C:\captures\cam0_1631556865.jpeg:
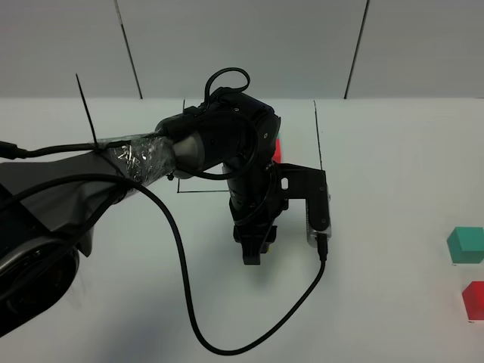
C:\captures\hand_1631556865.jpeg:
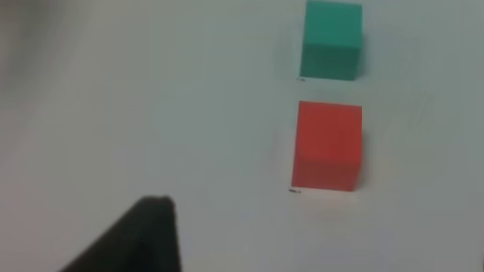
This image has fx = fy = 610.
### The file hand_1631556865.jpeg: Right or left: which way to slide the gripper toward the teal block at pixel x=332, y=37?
I'd say right.

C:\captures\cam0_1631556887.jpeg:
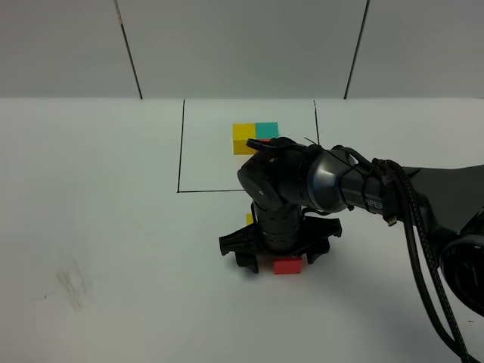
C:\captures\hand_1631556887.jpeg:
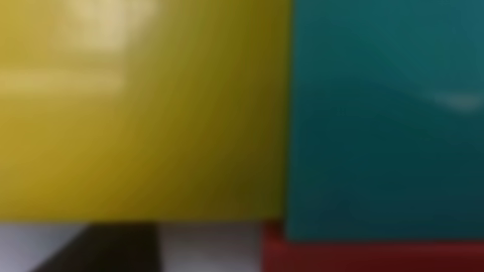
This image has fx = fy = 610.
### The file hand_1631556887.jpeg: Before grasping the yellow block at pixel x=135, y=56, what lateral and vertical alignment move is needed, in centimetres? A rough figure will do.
3 cm left and 4 cm up, then it's aligned.

